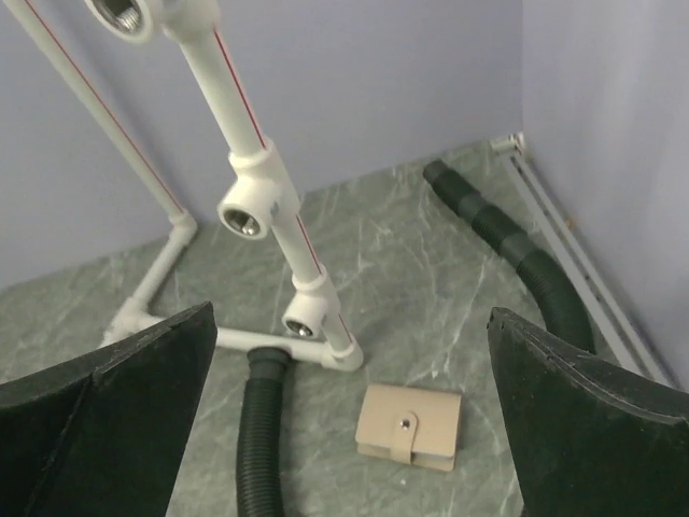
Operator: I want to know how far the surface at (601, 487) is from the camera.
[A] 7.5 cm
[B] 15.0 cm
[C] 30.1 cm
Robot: A
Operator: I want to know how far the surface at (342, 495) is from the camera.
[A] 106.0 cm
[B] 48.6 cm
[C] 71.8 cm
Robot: B
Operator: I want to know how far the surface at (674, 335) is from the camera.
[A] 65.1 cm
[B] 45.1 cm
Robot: B
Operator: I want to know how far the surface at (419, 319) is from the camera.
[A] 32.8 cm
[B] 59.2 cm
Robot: B
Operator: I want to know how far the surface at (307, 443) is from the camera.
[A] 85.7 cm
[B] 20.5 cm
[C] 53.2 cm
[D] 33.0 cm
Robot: C
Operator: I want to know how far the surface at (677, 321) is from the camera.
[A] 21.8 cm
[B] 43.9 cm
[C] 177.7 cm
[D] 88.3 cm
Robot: B
